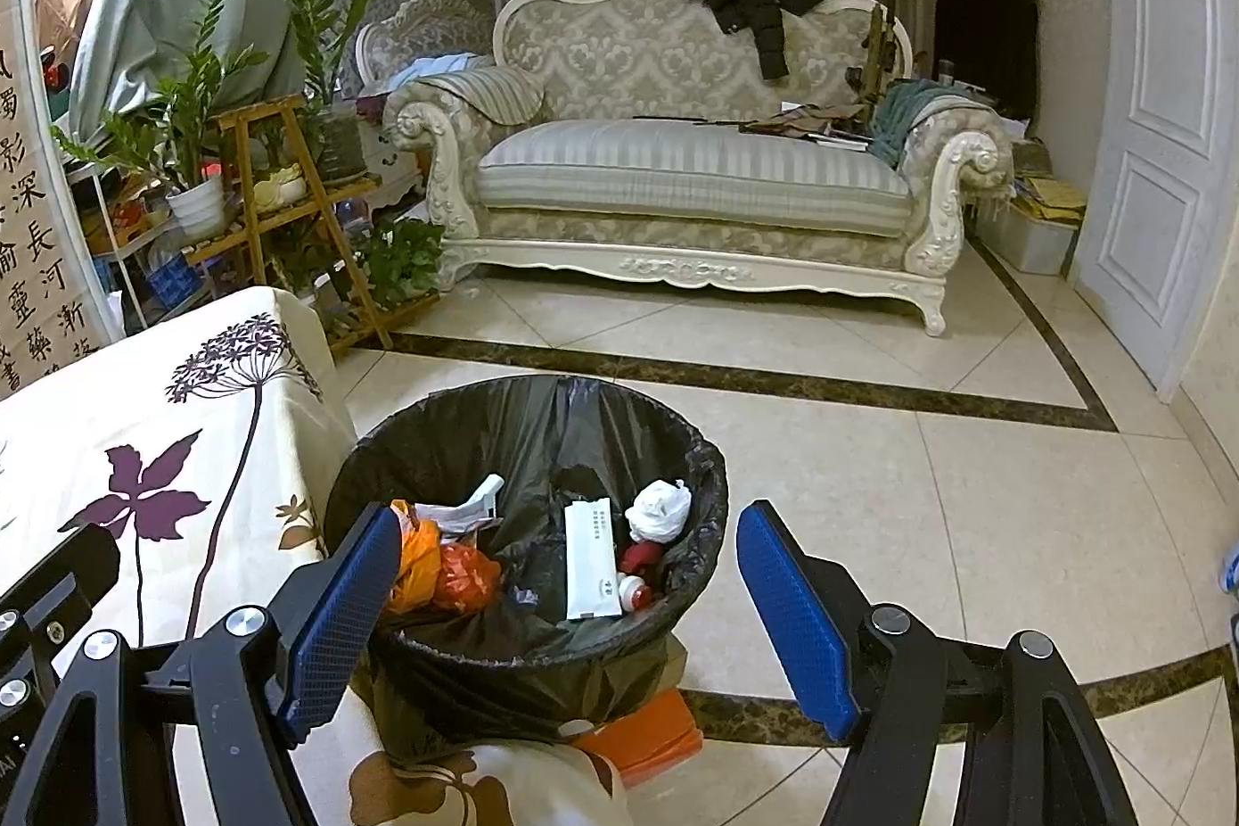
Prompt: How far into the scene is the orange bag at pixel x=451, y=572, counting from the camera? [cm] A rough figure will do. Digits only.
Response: 35

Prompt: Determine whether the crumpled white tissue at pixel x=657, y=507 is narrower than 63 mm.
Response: Yes.

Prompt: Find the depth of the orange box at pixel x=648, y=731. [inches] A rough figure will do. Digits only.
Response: 20

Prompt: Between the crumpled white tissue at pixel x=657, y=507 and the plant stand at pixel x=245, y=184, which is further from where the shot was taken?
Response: plant stand

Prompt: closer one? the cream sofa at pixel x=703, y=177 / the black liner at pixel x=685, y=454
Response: black liner

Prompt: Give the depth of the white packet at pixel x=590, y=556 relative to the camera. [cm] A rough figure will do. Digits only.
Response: 37

